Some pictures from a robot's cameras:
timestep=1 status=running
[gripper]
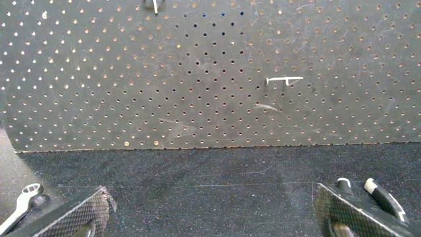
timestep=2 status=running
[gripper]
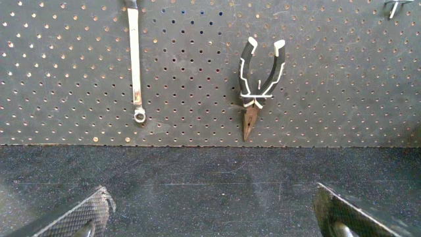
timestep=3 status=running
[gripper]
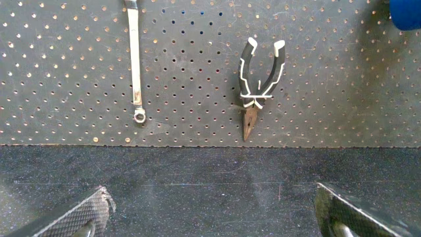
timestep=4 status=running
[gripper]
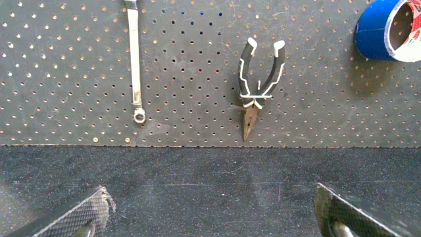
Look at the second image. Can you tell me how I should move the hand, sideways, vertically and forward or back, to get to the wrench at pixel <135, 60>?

0.113 metres to the left, 0.016 metres up and 0.222 metres forward, gripper frame.

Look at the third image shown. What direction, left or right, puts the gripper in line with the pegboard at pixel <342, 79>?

Hmm, right.

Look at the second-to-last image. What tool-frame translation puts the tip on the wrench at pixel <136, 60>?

It needs 0.111 metres to the left, 0.015 metres up and 0.223 metres forward.

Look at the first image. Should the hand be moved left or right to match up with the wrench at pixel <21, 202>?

Easy: left.

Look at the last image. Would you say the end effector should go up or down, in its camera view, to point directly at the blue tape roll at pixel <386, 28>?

Direction: up.

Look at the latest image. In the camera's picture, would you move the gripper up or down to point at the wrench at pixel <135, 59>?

Looks like up.

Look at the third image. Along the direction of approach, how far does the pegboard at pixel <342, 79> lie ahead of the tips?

Roughly 0.271 metres ahead of the tips.

